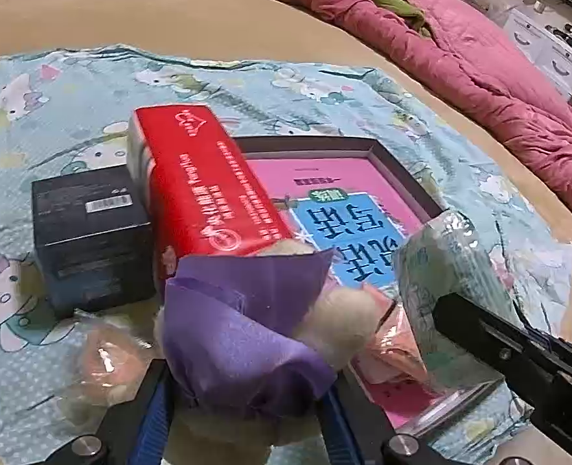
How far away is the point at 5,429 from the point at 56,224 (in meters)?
0.13

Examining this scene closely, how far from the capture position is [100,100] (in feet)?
1.40

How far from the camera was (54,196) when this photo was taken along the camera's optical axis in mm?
231

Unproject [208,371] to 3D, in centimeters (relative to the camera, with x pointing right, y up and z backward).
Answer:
(-1.9, -3.4, -9.1)

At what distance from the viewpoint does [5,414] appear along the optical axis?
6.85 inches

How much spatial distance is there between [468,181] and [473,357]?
1.510 feet

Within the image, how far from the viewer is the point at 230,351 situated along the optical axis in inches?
3.59

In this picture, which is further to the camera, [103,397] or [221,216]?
[221,216]

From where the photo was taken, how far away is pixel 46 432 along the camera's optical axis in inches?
7.05

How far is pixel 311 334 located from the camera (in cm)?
9.9

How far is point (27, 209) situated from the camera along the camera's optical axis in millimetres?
290

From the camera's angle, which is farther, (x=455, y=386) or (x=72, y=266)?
(x=72, y=266)

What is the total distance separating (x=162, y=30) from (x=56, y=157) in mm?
409

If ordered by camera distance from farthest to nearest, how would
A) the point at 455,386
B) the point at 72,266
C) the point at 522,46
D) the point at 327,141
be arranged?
the point at 522,46 > the point at 327,141 > the point at 72,266 > the point at 455,386

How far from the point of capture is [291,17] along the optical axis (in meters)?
0.93

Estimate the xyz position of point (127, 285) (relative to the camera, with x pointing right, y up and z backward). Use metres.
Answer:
(-0.108, -0.035, -0.255)

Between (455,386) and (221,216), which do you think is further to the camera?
(221,216)

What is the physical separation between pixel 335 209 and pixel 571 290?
406 mm

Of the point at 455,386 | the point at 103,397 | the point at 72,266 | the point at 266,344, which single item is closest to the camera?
the point at 266,344

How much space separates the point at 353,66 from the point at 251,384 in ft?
2.53

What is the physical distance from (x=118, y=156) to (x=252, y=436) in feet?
1.11

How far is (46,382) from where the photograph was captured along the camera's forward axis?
0.655 ft

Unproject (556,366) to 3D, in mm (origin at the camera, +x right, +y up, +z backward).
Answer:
(96, -44, -110)
